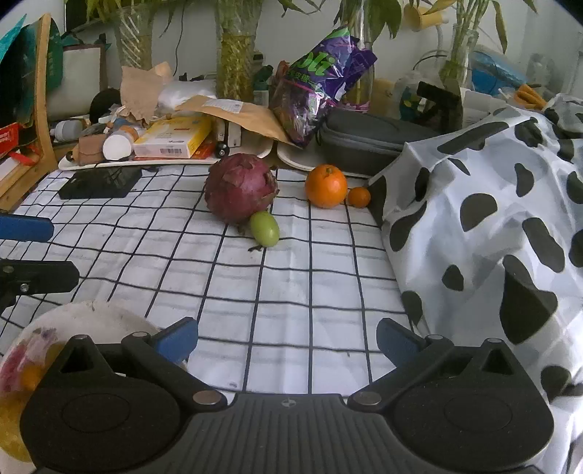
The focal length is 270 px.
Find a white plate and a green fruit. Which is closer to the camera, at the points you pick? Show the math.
White plate: at (254, 143), depth ≈ 43.6 cm
Green fruit: at (264, 226), depth ≈ 26.8 cm
Comparison: 26.8 < 43.6
Answer: green fruit
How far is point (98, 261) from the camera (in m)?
0.246
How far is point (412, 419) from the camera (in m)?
0.046
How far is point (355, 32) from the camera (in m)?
0.364
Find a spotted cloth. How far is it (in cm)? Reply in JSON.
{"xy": [478, 211], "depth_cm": 23.2}
